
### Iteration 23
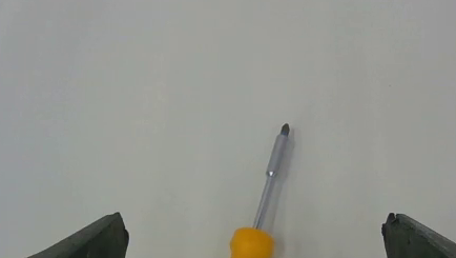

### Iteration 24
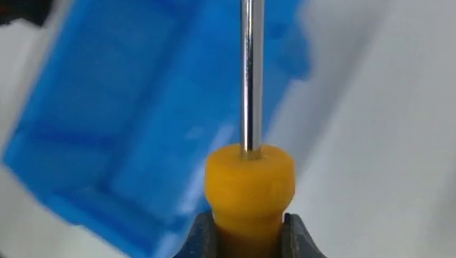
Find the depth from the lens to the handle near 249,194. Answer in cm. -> 11
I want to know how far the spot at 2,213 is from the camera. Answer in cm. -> 47
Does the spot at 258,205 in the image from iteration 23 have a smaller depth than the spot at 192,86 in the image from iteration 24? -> Yes.
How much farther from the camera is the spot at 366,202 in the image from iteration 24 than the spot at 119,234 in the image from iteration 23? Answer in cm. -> 22
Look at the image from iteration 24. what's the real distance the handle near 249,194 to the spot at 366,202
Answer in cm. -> 27
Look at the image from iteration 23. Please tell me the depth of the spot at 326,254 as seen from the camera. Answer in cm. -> 27
